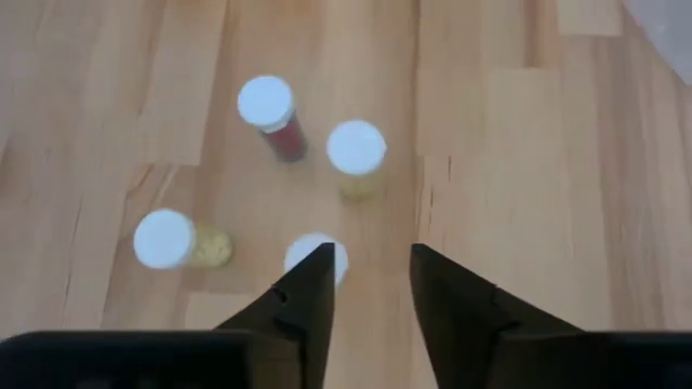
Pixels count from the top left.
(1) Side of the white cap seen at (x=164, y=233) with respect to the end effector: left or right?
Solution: Left.
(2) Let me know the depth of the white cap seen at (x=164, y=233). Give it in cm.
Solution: 15.7 centimeters.
